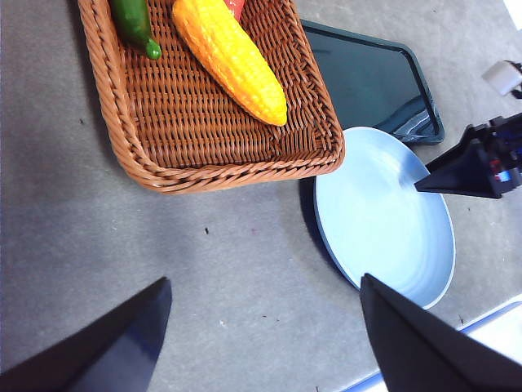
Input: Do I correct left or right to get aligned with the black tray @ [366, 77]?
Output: right
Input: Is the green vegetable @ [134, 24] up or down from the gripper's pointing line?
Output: up
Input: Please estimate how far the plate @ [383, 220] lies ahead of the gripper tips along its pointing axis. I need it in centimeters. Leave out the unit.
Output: 27.6
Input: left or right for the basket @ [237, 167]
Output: left
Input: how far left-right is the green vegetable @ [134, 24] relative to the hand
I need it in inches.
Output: left 4.0
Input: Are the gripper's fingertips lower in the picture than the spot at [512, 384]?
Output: no
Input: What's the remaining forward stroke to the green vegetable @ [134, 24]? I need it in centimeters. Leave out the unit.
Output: 20.9
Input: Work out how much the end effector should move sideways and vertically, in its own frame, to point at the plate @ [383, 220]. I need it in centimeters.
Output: right 13.0; down 10.1
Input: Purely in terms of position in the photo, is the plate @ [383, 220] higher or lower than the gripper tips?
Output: higher
